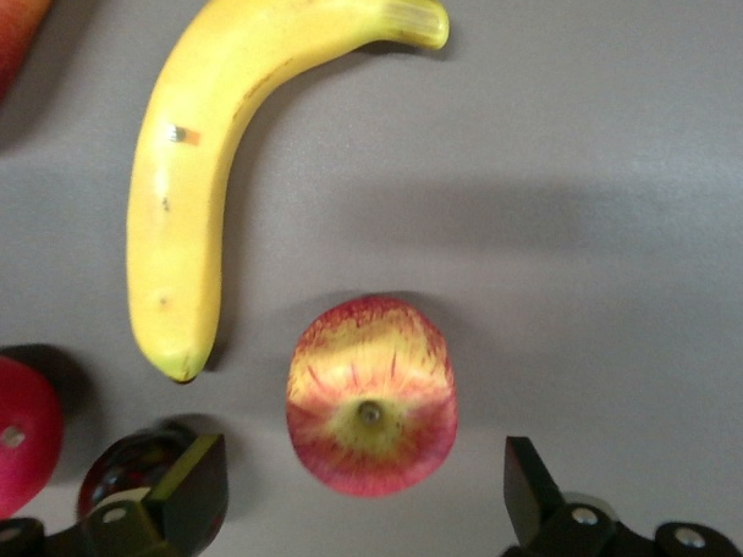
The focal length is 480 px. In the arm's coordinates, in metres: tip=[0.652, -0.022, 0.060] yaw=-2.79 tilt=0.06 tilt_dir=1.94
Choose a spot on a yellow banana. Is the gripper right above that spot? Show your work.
Yellow banana: at (257, 34)
Where the gripper would land: (366, 454)
Offset right in the image ≈ -0.038 m
Offset up in the image ≈ 0.150 m
Image right, in the arm's axes = (cos(yaw), sin(yaw)) = (cos(-2.79), sin(-2.79)) = (-0.939, -0.344)
Image up, in the arm's axes = (-sin(yaw), cos(yaw)) = (0.344, -0.939)
Move = offset right * image right + offset up * image up = -0.038 * (-0.939, -0.344) + 0.150 * (0.344, -0.939) = (0.087, -0.128) m
Target = tip + move = (0.652, -0.022) + (0.087, -0.128) = (0.739, -0.150) m
Length of the move = sqrt(0.087^2 + (-0.128)^2) = 0.155 m
Lined up (within 0.02 m)? 0.155 >= 0.02, so no
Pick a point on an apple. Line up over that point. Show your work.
Apple: at (370, 403)
Where the gripper would land: (366, 454)
Offset right in the image ≈ 0.002 m
Offset up in the image ≈ 0.017 m
Image right, in the arm's axes = (cos(yaw), sin(yaw)) = (cos(-2.79), sin(-2.79)) = (-0.939, -0.344)
Image up, in the arm's axes = (-sin(yaw), cos(yaw)) = (0.344, -0.939)
Move = offset right * image right + offset up * image up = 0.002 * (-0.939, -0.344) + 0.017 * (0.344, -0.939) = (0.004, -0.017) m
Target = tip + move = (0.652, -0.022) + (0.004, -0.017) = (0.656, -0.039) m
Length of the move = sqrt(0.004^2 + (-0.017)^2) = 0.017 m
Already lined up (within 0.02 m)? 0.017 < 0.02, so yes
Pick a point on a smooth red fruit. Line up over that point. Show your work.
Smooth red fruit: at (20, 27)
Where the gripper would land: (366, 454)
Offset right in the image ≈ -0.130 m
Offset up in the image ≈ 0.159 m
Image right, in the arm's axes = (cos(yaw), sin(yaw)) = (cos(-2.79), sin(-2.79)) = (-0.939, -0.344)
Image up, in the arm's axes = (-sin(yaw), cos(yaw)) = (0.344, -0.939)
Move = offset right * image right + offset up * image up = -0.130 * (-0.939, -0.344) + 0.159 * (0.344, -0.939) = (0.177, -0.105) m
Target = tip + move = (0.652, -0.022) + (0.177, -0.105) = (0.829, -0.127) m
Length of the move = sqrt(0.177^2 + (-0.105)^2) = 0.206 m
Already lined up (within 0.02 m)? 0.206 >= 0.02, so no
